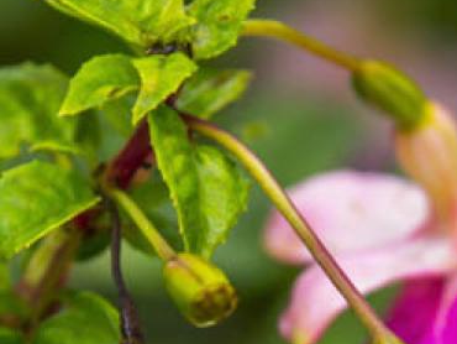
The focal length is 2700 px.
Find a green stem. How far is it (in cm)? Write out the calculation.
Pixel: (294, 220)
Opposite edges: (188, 114), (385, 334)
Size in pixels = √((385 - 188)² + (334 - 114)²) = 295 px
Physical size ≈ 3.5 cm
Distance = focal length · physical size / size in pixels = 2700 · 3.5 / 295 = 32.0 cm
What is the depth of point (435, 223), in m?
0.375
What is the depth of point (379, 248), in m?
0.371
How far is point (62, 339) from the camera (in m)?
0.332
